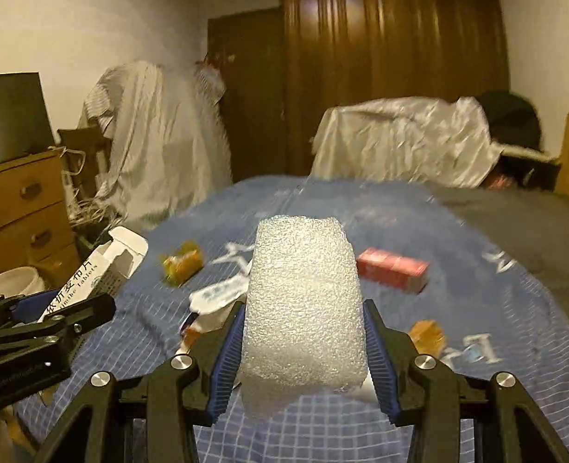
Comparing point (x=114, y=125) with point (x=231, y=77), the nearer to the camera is point (x=114, y=125).
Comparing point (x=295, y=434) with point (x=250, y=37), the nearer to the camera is point (x=295, y=434).
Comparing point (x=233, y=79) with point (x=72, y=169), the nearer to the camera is point (x=72, y=169).
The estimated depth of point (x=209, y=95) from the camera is 2.30 m.
